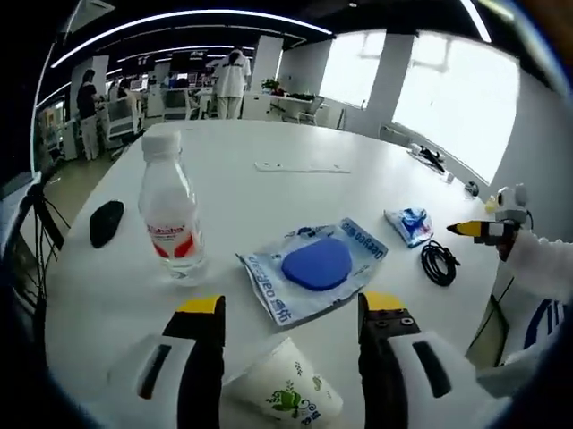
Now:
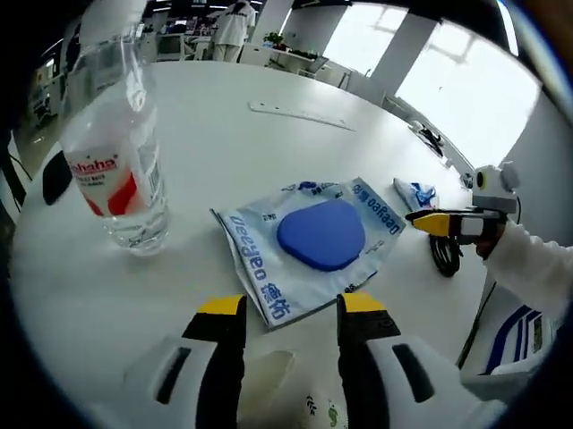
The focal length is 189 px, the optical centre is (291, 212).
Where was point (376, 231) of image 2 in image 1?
[362, 257]
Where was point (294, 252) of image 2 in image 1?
[294, 279]
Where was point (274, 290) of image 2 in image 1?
[280, 304]
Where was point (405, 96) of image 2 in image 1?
[400, 120]
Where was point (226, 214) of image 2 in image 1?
[246, 256]
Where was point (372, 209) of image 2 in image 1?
[359, 241]
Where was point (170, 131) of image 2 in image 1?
[195, 195]
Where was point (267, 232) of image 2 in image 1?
[274, 267]
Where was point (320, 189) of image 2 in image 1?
[314, 232]
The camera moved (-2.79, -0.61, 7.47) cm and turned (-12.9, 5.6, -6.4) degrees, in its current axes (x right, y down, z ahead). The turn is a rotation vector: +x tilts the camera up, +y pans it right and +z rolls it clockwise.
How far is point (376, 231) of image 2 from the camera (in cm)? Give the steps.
In image 1: (362, 257)
Lens distortion: too large to triangulate
Depth ≈ 22.0 cm
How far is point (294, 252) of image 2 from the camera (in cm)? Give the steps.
In image 1: (294, 279)
Lens distortion: small
Corrected for the turn = (294, 279) rotated by (12.9, -5.6, 6.4) degrees = (271, 233)
Disparity in x = 271 − 294 = -23 px
Pixels from centre = 271 − 291 = -20 px
Depth = (focal length × move right − pixels from centre × move ahead) ÷ disparity = (189 × (-2.79) − (-20) × 7.47) ÷ (-23) = (-527.31 − (-149.4)) ÷ (-23) = -377.91 ÷ (-23) = 16.4 cm
